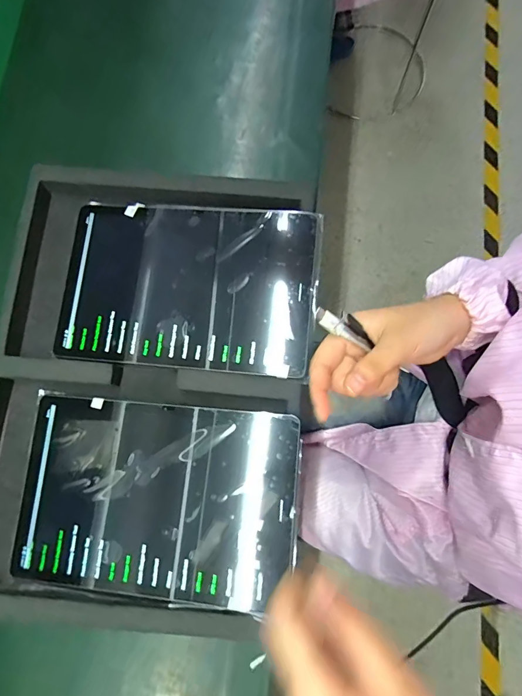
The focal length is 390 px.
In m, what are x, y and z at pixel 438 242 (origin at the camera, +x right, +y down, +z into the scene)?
(0.542, -0.323, 1.200)

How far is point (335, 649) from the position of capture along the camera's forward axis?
0.647 feet

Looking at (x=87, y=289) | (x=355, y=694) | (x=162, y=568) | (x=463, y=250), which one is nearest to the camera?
(x=355, y=694)

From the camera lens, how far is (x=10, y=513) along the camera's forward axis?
37.7cm

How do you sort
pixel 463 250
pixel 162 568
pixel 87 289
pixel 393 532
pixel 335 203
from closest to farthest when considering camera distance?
pixel 162 568
pixel 87 289
pixel 393 532
pixel 335 203
pixel 463 250

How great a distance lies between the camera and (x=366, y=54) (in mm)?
1445

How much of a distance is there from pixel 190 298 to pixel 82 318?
11.3 cm

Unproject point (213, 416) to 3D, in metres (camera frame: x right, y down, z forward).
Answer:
(-0.044, 0.064, 0.369)

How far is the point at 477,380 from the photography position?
310mm

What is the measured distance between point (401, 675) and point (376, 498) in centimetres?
34.1

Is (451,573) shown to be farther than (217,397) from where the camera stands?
Yes

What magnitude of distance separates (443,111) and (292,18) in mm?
1040

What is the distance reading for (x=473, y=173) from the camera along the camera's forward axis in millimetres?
1268

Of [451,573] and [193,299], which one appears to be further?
[451,573]

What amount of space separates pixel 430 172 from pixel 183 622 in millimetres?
1350

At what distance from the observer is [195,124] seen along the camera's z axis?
0.462m

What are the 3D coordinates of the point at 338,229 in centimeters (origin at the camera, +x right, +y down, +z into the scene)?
(21.5, -33.0, 109.3)

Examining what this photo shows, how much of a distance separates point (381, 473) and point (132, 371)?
0.317 meters

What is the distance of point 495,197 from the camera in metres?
1.245

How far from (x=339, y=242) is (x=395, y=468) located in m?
0.774

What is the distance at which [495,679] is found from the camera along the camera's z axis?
954mm

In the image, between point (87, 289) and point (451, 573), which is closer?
point (87, 289)

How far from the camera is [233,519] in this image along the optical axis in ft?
1.149
